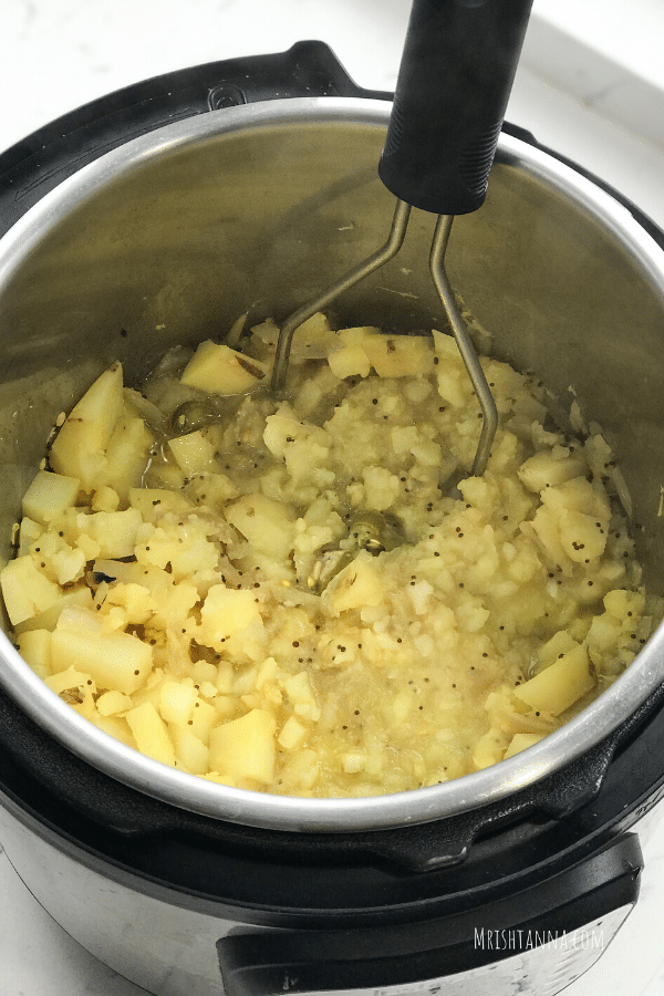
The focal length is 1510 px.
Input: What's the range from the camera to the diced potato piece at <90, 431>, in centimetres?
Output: approximately 50.6 centimetres
